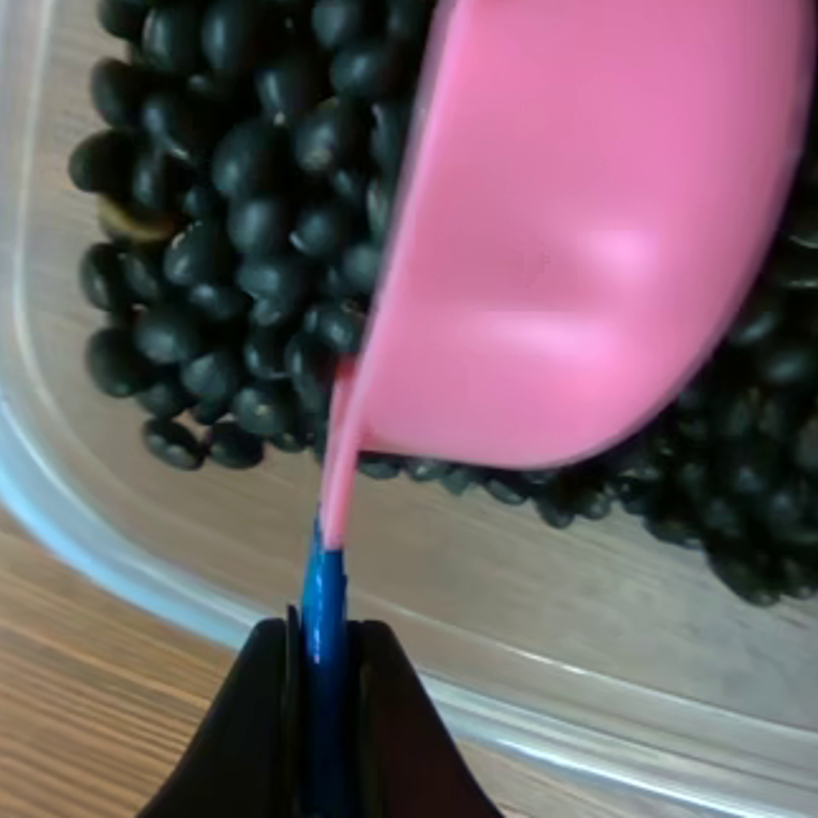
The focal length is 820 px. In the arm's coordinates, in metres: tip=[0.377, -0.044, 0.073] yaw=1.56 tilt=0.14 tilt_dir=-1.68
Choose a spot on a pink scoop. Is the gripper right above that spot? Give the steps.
Pink scoop: at (619, 87)
Spot straight below the gripper: (383, 365)
Gap right in the image ≈ 0.028 m
Gap up in the image ≈ 0.062 m
Image right, in the arm's axes = (cos(yaw), sin(yaw)) = (cos(1.56), sin(1.56)) = (0.011, 1.000)
Image up, in the arm's axes = (-sin(yaw), cos(yaw)) = (-1.000, 0.011)
Move = gap right * image right + gap up * image up = 0.028 * (0.011, 1.000) + 0.062 * (-1.000, 0.011) = (-0.062, 0.029) m
Goal = tip + move = (0.377, -0.044) + (-0.062, 0.029) = (0.315, -0.015) m
Distance to move = sqrt((-0.062)^2 + 0.029^2) = 0.068 m
Lined up (within 0.02 m)? 0.068 >= 0.02, so no
